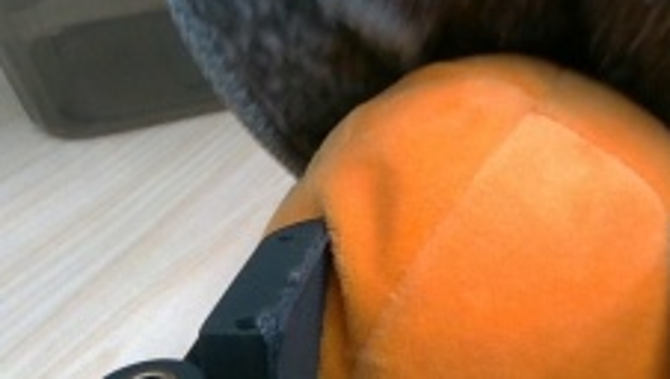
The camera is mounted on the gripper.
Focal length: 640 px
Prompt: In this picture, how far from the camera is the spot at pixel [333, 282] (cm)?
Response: Estimated at 8.9 cm.

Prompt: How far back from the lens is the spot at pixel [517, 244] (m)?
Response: It's 0.079 m away.

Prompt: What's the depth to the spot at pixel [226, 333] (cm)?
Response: Around 6.8 cm.

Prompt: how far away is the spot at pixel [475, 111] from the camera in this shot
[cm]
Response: The spot at pixel [475, 111] sits about 8.6 cm away.

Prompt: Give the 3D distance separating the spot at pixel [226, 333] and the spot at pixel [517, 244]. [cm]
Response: About 3.7 cm apart.

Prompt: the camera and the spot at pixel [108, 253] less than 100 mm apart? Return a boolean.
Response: false

